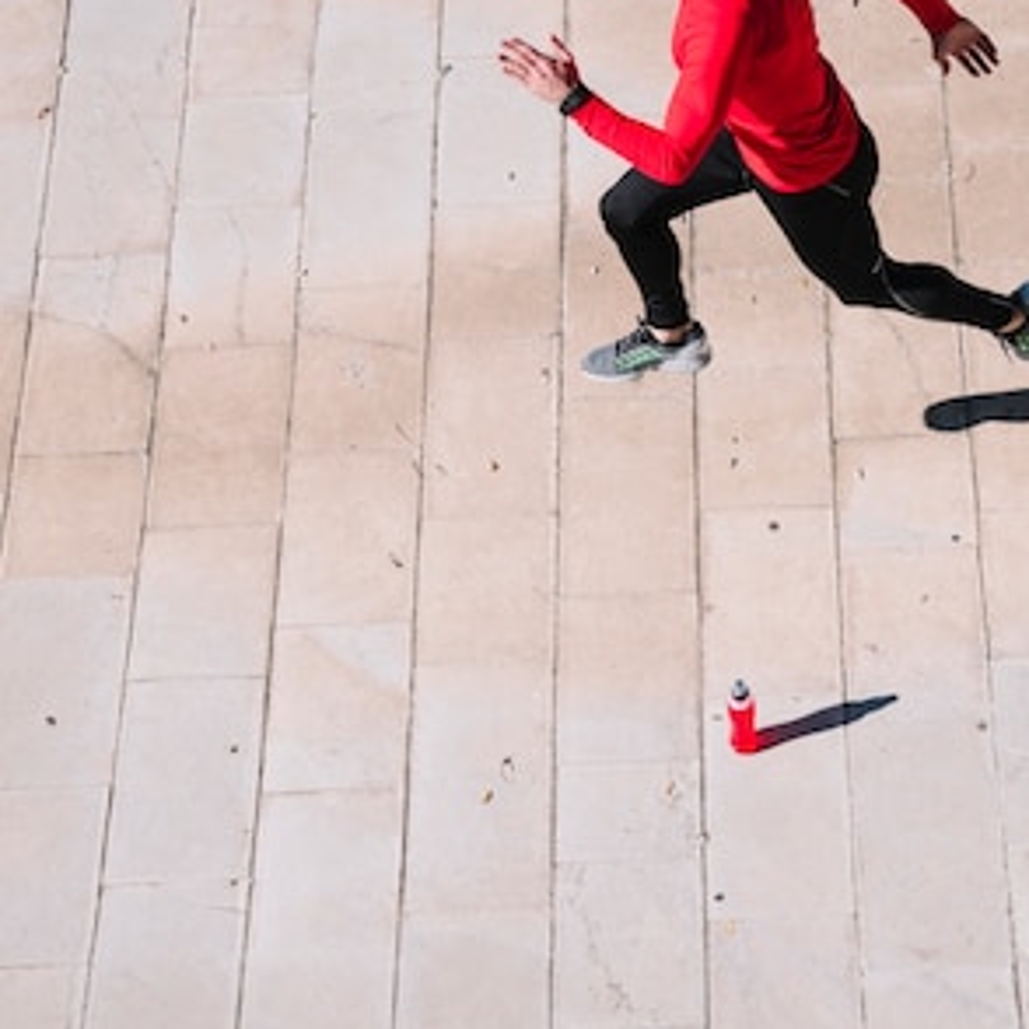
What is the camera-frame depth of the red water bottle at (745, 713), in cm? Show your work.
Edge pixels: (740, 680), (745, 755)
Actual span across the view ≈ 23.4 cm
Apparent span = √((745 - 740)² + (755 - 680)²) = 75 px
Focal length ≈ 2290 px
Depth = focal length × actual span / apparent span = 2290 × 23.4 / 75 = 714.5 cm
